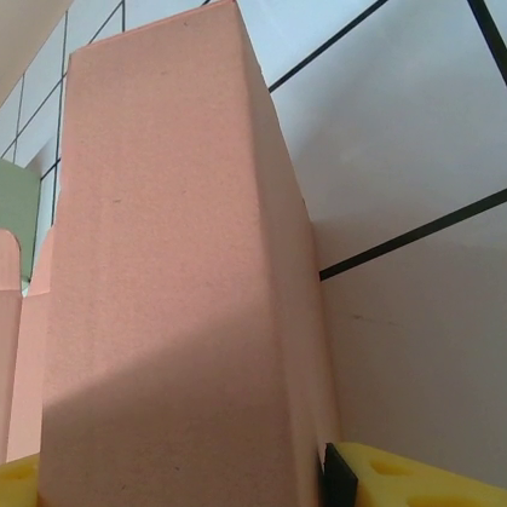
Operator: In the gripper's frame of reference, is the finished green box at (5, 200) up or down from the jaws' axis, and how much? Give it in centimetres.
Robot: 3.2 cm down.
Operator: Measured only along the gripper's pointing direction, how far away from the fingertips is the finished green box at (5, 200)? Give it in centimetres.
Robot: 31.6 cm.
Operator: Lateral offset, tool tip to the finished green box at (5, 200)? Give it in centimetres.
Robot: 15.6 cm left.
